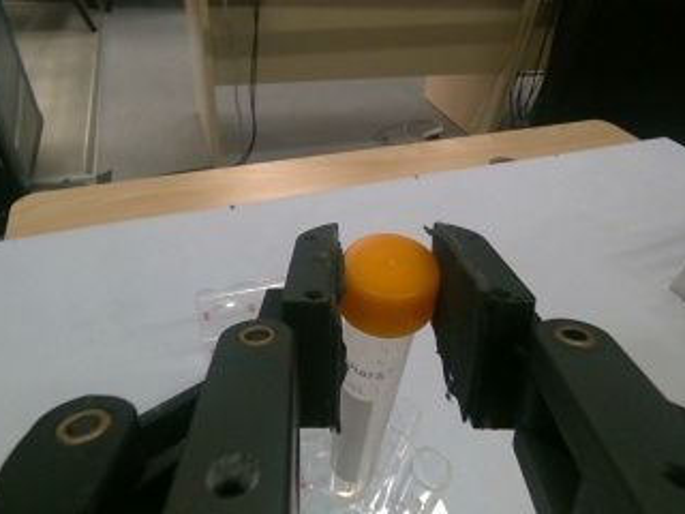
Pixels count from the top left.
**What depth does the camera see the round orange cap seen at (390, 283) at? Use inches. Answer in JSON.**
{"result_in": 3.4}

**camera to the point at (414, 135) distance pls
Use inches. Answer in JSON.**
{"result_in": 80.6}

**Is the camera more than 30 inches away from the point at (300, 69)? Answer in JSON.**
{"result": true}

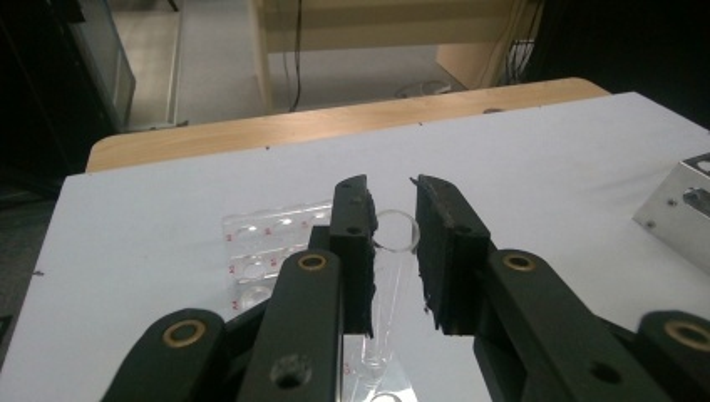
**What depth does the camera see the point at (106, 158) at? Use inches. Answer in JSON.**
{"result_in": 16.6}

**camera to the point at (370, 133) distance pls
Use inches. Answer in JSON.**
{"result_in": 17.9}

**Is the camera more than 7 inches away from the point at (687, 186)? Answer in JSON.**
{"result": true}

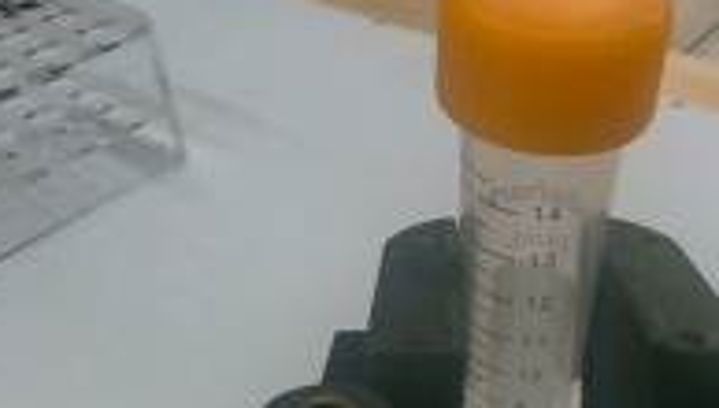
**What depth does the camera see the point at (694, 194) at? Use inches. Answer in JSON.**
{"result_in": 13.8}

**camera to the orange-capped tube seen at (528, 250) distance pls
Use inches. Answer in JSON.**
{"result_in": 3.2}

**Is the camera more than 6 inches away from the point at (594, 35)? Answer in JSON.**
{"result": false}

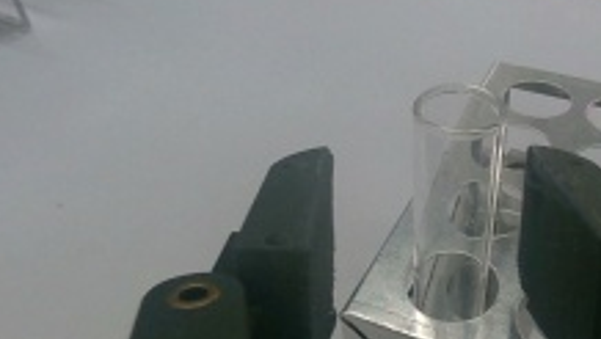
**What depth does the camera see the rack seen at (572, 108) at? Use inches. Answer in JSON.**
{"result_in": 6.1}

**camera to the point at (67, 155) distance pls
Use inches. Answer in JSON.**
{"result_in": 11.6}

**Is the camera more than 2 inches away from the point at (456, 133)? Answer in JSON.**
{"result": true}

